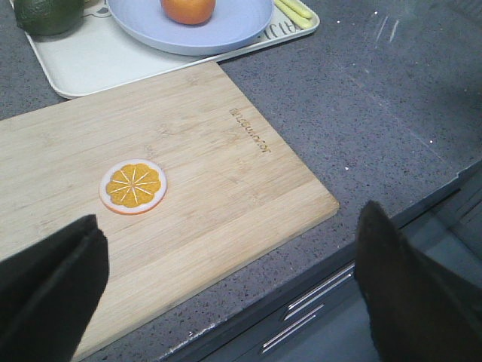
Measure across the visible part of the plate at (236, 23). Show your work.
Real size ≈ 18.5 cm
Opposite edges: (121, 27), (265, 27)
Size in the image = 265 - 121 = 144 px
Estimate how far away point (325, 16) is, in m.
0.573
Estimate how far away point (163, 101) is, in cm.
40.1
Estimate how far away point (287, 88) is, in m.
0.458
